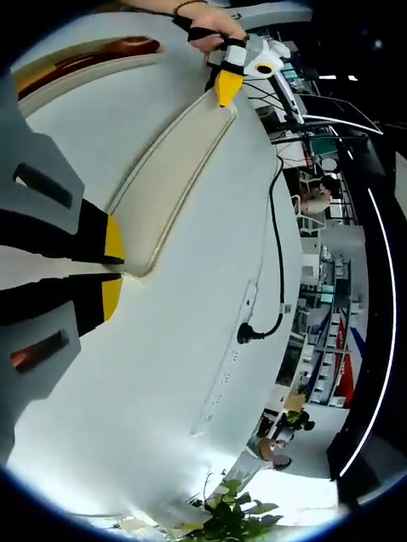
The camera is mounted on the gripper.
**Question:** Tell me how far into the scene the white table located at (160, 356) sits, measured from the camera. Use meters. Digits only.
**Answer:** 0.157

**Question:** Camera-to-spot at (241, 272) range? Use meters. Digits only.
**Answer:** 0.276

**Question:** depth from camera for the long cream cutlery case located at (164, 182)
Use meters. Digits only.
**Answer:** 0.138

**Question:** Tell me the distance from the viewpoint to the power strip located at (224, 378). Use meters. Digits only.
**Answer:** 0.261

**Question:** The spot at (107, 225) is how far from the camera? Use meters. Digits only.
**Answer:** 0.082

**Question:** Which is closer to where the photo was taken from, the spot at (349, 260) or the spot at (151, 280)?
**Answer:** spot at (151, 280)

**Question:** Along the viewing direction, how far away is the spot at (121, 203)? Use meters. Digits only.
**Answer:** 0.116

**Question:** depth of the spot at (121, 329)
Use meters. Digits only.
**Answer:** 0.125

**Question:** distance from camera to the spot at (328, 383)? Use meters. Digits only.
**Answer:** 2.880

